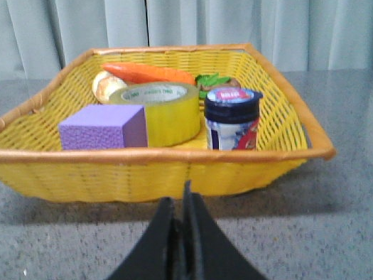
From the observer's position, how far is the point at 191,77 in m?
0.533

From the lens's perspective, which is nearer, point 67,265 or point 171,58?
point 67,265

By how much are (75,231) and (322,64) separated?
2.108 feet

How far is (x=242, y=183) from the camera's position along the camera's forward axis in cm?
28.8

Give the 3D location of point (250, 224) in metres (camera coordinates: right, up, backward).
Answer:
(0.050, -0.066, -0.278)

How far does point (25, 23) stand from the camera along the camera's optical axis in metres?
0.713

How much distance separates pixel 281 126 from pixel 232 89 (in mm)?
71

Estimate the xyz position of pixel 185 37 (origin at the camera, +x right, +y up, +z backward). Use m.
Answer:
(-0.001, 0.213, -0.720)

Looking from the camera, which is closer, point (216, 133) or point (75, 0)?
point (216, 133)

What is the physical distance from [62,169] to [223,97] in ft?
0.459

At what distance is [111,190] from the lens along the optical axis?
11.09 inches

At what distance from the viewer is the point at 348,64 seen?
0.738m

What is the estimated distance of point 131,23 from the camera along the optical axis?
2.338 ft

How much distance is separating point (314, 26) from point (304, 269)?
0.602 meters

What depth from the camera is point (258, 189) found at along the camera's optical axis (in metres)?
0.323

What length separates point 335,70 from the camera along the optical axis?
29.08 inches

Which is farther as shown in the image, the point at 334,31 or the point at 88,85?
the point at 334,31
